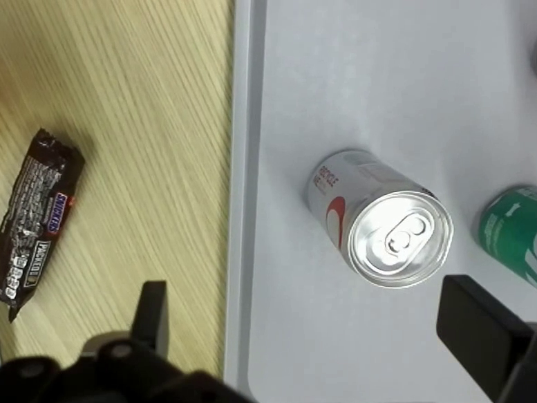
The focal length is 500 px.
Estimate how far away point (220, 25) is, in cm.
32.3
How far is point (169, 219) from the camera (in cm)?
36.7
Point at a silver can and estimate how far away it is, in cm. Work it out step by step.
Location: (387, 223)
Edges: (341, 253), (413, 181)
Size in the image = sqrt((413 - 341)^2 + (253 - 181)^2) = 102 px
Real size ≈ 5.1 cm
Distance from the camera = focal length * real size / size in the image = 500 * 5.1 / 102 = 25.0 cm
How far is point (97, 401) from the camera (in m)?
0.102
